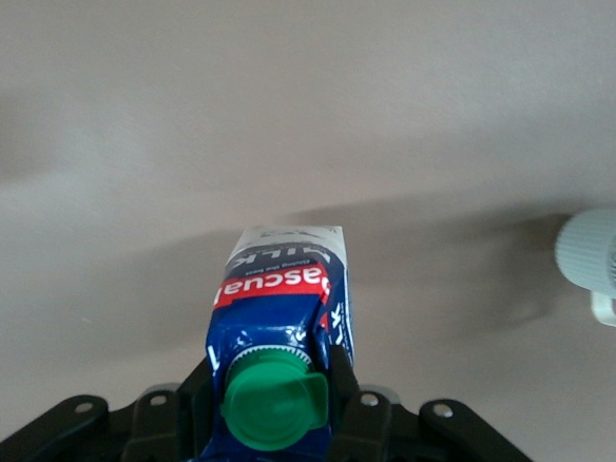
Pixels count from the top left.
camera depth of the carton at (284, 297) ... 0.152 meters
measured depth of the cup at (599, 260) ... 0.333 meters
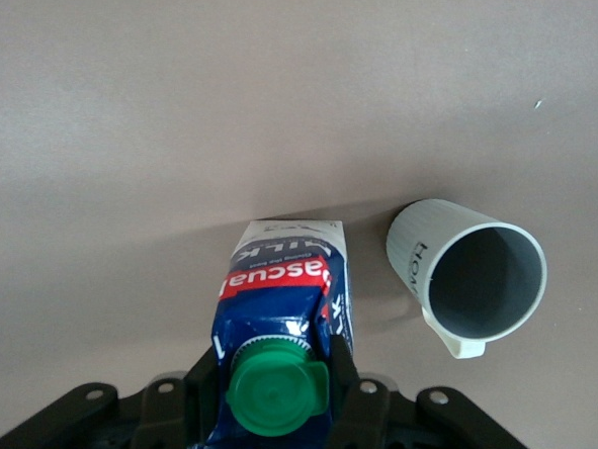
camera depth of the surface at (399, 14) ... 0.293 meters
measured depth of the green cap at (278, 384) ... 0.135 meters
